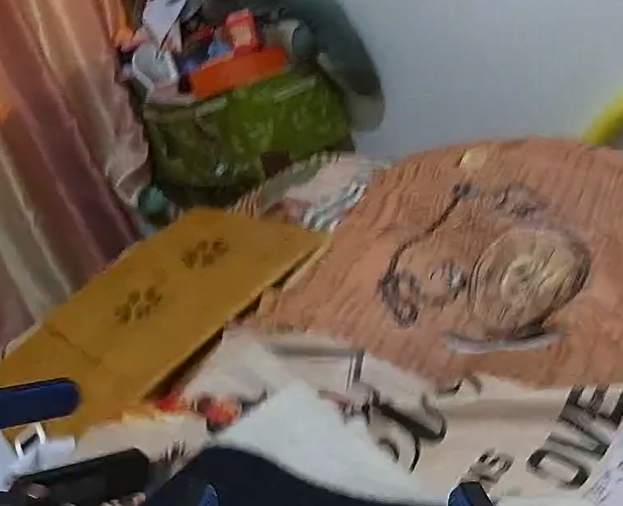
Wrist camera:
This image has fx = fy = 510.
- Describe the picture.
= A slightly blurry view of a cluttered room corner, with patterned fabrics spread out in front, a curtain on the left and a pale wall behind.
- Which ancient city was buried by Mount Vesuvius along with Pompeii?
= Herculaneum
- Seen from the camera, which is farther off, point column 458, row 414 or point column 16, row 82?
= point column 16, row 82
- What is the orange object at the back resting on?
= It is on top of the green container, among other clutter.
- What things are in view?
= There is a striped curtain, a green container full of clutter, a flat yellow-brown piece with paw prints, an orange-brown textured cloth, and a pale fabric with dark lettering.
